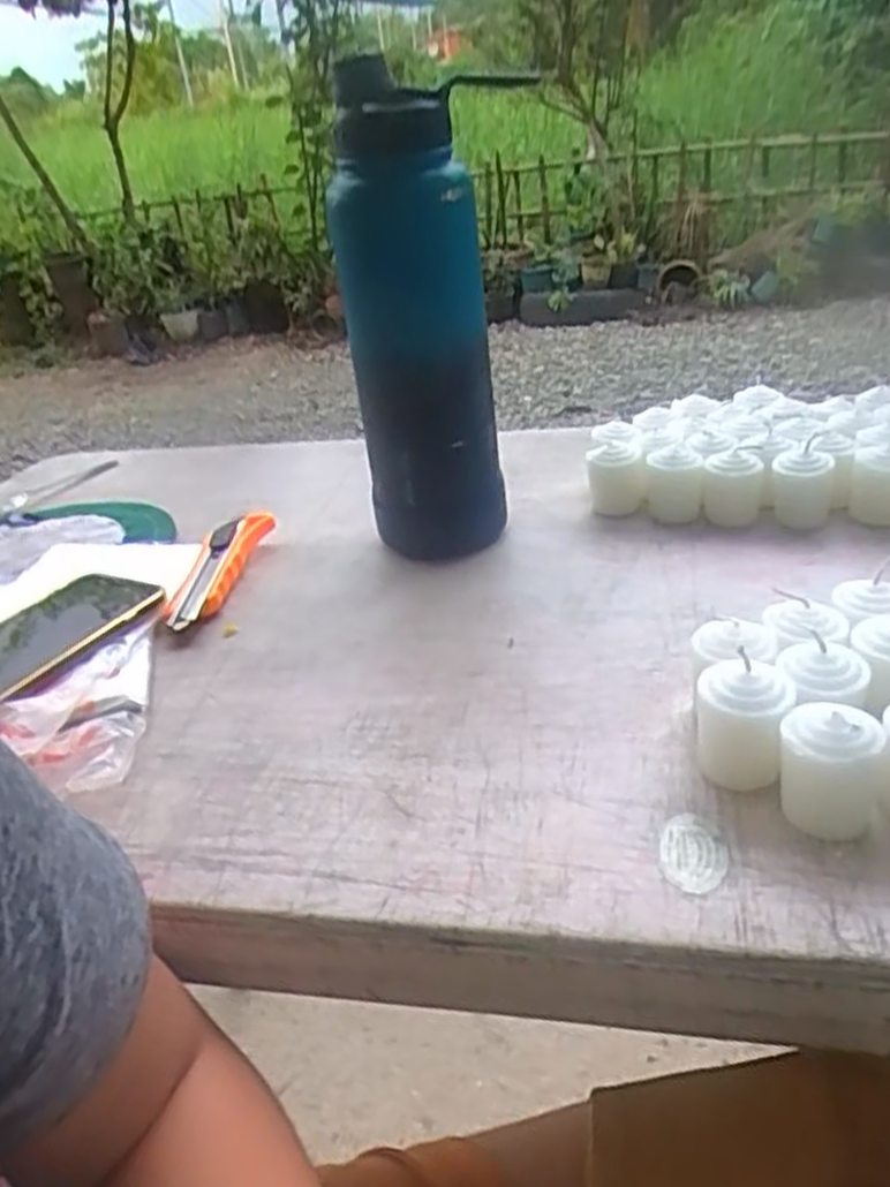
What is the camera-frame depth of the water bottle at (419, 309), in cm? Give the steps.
Edge pixels: (453, 74), (419, 559)
Physical size across the view ≈ 31.0 cm
Apparent size = √((453 - 419)² + (559 - 74)²) = 486 px
Focal length ≈ 890 px
Depth = focal length · physical size / apparent size = 890 · 31.0 / 486 = 56.8 cm
